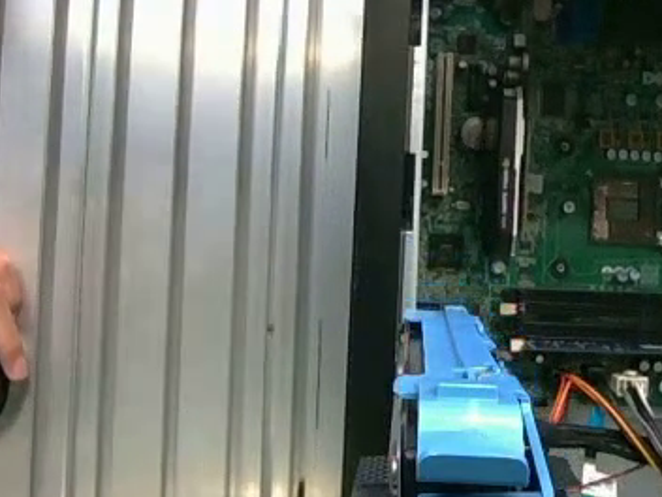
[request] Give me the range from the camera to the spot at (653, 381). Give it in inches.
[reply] 17.3 in
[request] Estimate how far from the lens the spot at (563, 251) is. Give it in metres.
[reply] 0.447 m
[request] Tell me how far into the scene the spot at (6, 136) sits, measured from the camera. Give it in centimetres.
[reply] 48.5 cm
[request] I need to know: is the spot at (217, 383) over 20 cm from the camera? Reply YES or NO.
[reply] YES
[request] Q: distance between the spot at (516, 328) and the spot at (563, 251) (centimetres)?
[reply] 5.7 cm
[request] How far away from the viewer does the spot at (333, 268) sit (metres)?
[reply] 0.475 m
